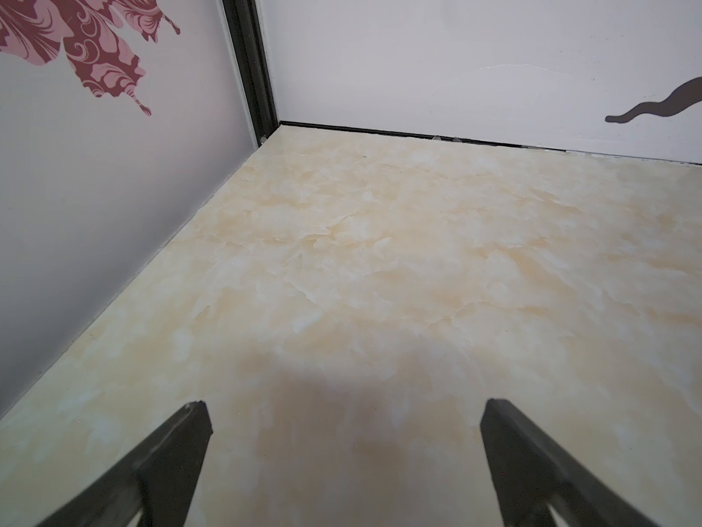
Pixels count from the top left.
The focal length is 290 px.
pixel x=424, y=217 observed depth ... 28.5 cm
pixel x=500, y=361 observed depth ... 19.3 cm
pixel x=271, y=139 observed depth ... 39.5 cm
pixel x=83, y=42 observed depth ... 22.7 cm
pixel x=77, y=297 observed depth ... 26.1 cm
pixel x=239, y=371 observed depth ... 19.0 cm
